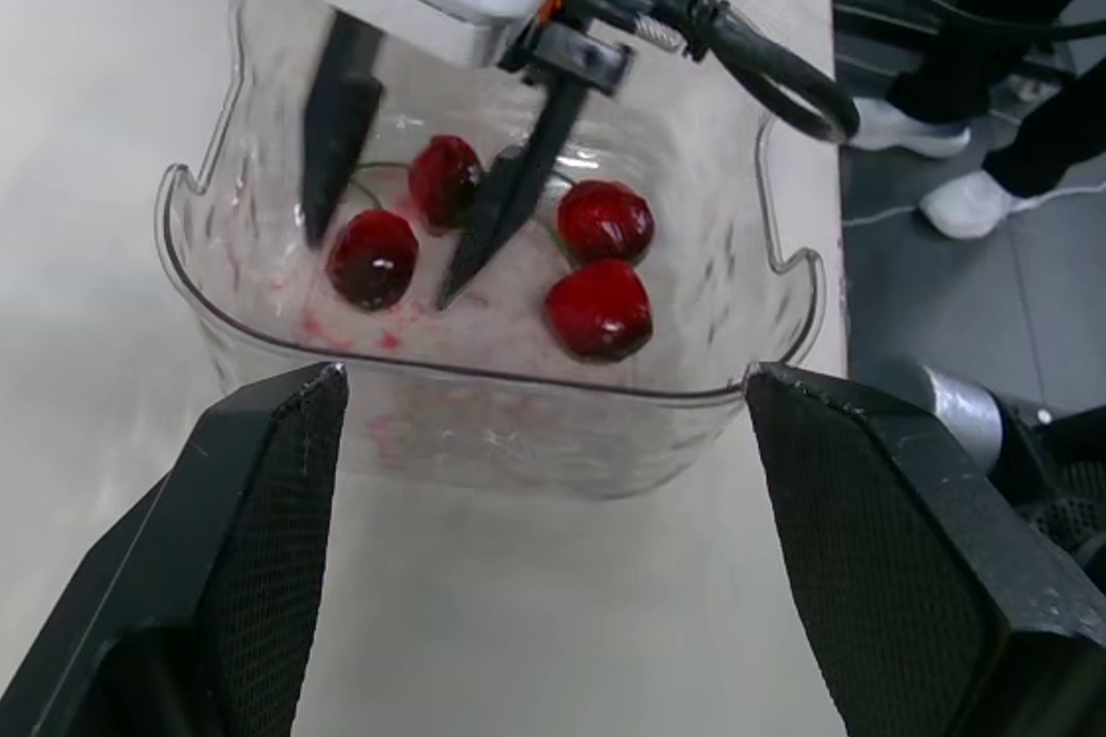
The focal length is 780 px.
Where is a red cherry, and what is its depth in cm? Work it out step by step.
Location: (599, 319)
Endpoints: (576, 270), (625, 356)
Size in the image = √((625 − 576)² + (356 − 270)²) = 99 px
Real size ≈ 3.0 cm
Depth = focal length × real size / size in the image = 780 × 3.0 / 99 = 23.6 cm
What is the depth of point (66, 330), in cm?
22.0
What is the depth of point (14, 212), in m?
0.241
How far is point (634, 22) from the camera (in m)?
0.132
